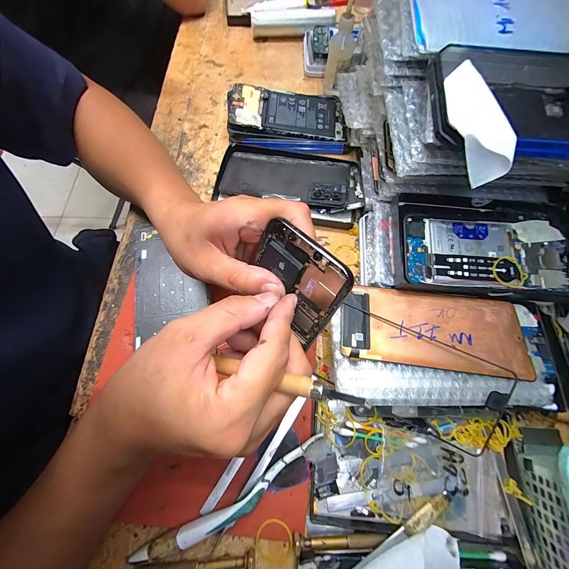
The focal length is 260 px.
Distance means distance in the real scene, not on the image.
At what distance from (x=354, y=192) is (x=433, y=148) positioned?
0.104 meters

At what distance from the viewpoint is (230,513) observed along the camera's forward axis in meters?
0.193

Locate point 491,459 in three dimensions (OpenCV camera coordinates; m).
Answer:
(0.179, 0.151, 0.223)

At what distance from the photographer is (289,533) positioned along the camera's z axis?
204mm

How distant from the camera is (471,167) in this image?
0.644 feet

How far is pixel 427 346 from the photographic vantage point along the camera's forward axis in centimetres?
22.5

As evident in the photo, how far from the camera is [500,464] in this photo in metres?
0.220

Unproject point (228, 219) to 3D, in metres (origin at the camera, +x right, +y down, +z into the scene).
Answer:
(-0.038, -0.043, 0.173)

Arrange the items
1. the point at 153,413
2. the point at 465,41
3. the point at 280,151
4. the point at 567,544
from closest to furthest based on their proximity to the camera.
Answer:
the point at 153,413, the point at 567,544, the point at 465,41, the point at 280,151

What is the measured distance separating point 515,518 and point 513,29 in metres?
0.400

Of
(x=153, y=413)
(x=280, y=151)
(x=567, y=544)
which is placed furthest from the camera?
(x=280, y=151)

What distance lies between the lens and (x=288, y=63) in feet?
1.408

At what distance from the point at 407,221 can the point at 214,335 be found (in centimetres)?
22.1

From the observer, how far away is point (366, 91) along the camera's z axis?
30.8 cm

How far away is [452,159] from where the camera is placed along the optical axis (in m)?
0.223

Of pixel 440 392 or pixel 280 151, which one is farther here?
pixel 280 151

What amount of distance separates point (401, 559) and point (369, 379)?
4.80 inches

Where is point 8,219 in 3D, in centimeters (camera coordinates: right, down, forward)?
(-25.5, -6.0, 23.8)

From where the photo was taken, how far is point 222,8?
0.466m

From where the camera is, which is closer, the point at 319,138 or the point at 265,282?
the point at 265,282

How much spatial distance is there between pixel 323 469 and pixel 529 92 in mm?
361

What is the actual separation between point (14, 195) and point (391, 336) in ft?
1.226

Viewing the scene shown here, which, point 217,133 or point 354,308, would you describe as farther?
point 217,133
